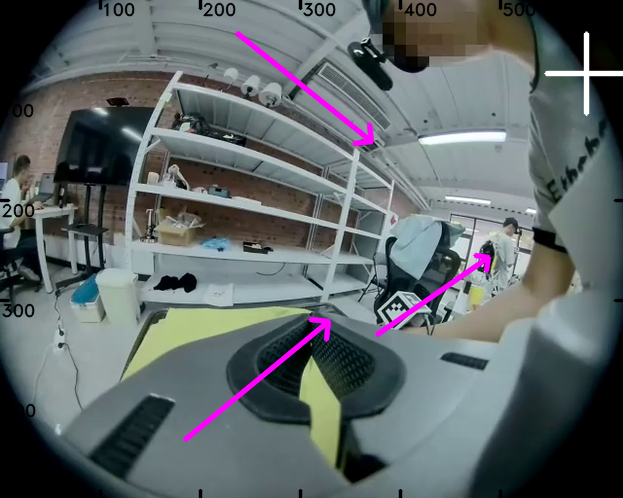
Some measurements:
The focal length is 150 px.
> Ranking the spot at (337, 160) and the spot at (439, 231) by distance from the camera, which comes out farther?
the spot at (337, 160)
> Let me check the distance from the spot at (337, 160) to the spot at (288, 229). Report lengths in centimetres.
approximately 114 centimetres
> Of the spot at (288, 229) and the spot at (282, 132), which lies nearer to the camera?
the spot at (282, 132)
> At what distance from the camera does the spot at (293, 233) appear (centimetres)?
approximately 209 centimetres
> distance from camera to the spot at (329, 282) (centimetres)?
approximately 177 centimetres
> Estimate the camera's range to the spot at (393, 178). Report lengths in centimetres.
approximately 300 centimetres
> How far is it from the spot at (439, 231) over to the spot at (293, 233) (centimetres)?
approximately 172 centimetres
